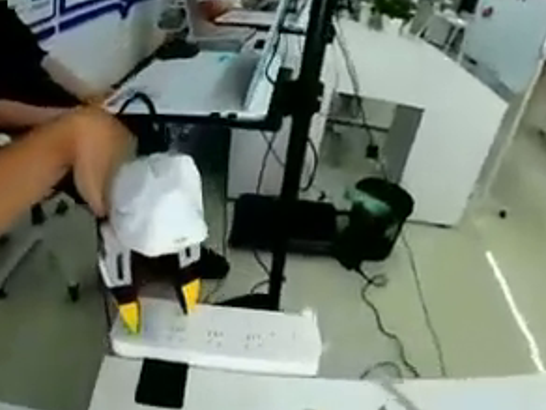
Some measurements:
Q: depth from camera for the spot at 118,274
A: Depth: 34.4 cm.
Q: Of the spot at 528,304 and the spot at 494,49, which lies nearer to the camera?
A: The spot at 528,304, by the look of it.
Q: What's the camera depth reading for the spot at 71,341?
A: 118.3 cm, roughly.
